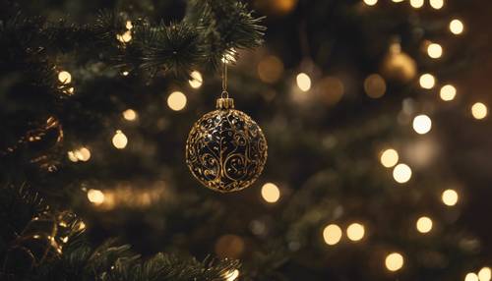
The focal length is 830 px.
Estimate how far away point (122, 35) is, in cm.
71.2
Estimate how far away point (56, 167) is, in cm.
79.6
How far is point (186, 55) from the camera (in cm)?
68.2
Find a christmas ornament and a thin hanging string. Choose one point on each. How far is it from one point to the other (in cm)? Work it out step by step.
Christmas ornament: pixel (225, 146), depth ≈ 70.8 cm
Thin hanging string: pixel (224, 79), depth ≈ 74.4 cm
Offset across the image ≈ 6.1 cm
Depth offset = 74.4 - 70.8 = 3.6 cm
Straight-line distance = √(offset across the image² + depth offset²) = √(6.1² + 3.6²) = 7.1 cm
